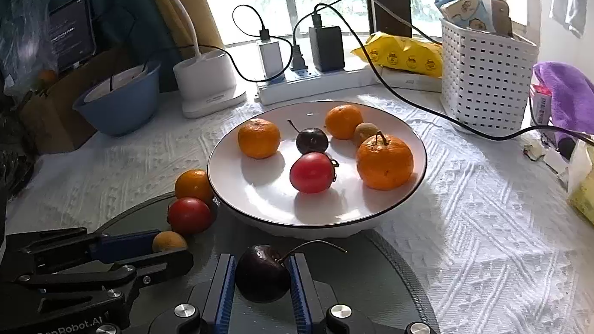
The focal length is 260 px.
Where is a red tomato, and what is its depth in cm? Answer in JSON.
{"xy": [189, 215], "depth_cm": 18.4}
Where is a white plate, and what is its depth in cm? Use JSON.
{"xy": [256, 188], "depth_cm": 21.3}
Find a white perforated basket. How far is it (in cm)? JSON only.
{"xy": [480, 101], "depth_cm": 18.7}
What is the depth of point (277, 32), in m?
1.644
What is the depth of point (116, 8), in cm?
39.6
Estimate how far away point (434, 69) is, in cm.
27.2
